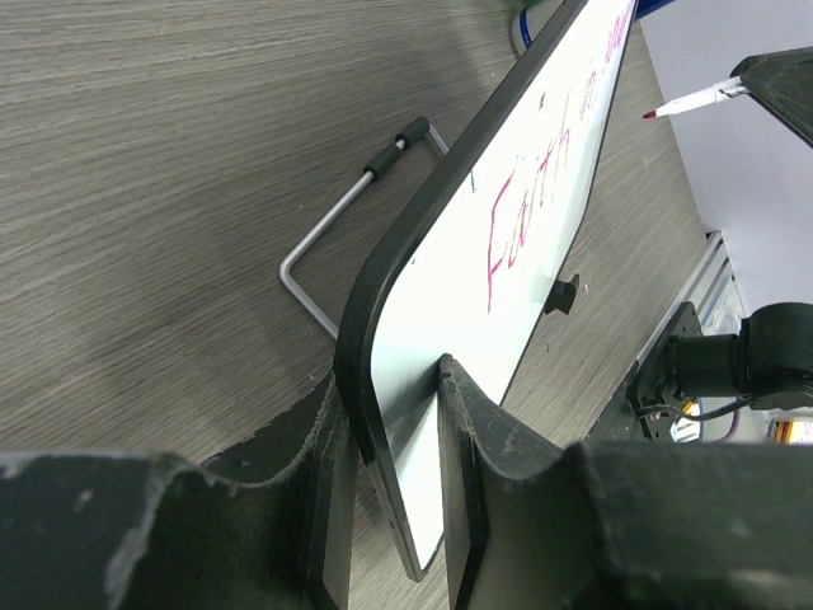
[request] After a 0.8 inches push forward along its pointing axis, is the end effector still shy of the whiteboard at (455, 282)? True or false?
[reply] False
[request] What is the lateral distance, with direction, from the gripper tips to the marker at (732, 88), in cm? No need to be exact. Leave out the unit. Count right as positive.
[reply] +17
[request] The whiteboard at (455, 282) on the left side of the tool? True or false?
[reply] False
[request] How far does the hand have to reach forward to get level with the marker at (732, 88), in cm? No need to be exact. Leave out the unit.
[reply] 17
